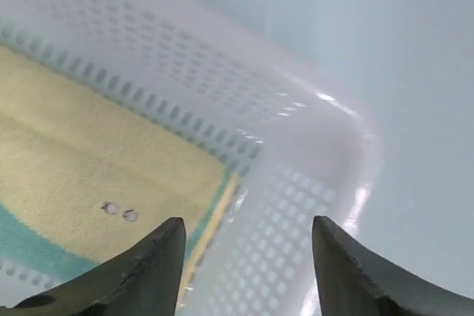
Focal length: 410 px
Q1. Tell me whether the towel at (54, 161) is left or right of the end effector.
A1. Left.

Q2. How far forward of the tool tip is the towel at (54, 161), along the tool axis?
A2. 99 millimeters.

